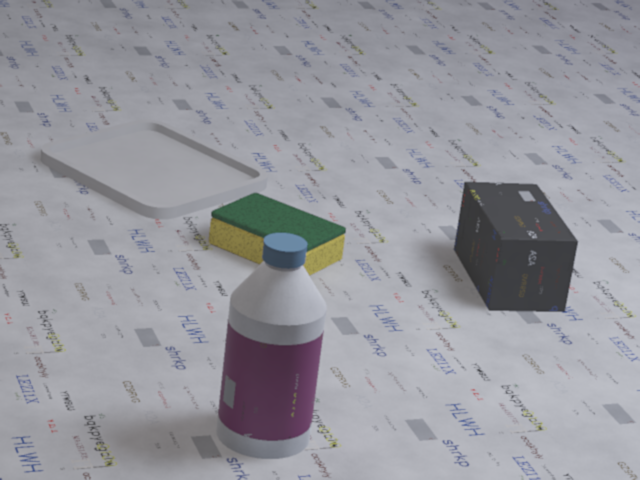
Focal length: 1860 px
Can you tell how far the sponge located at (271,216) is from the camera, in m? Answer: Approximately 1.61 meters.
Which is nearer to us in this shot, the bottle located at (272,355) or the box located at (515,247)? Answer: Pretty sure it's the bottle.
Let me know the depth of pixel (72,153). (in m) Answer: 1.76 meters or so.
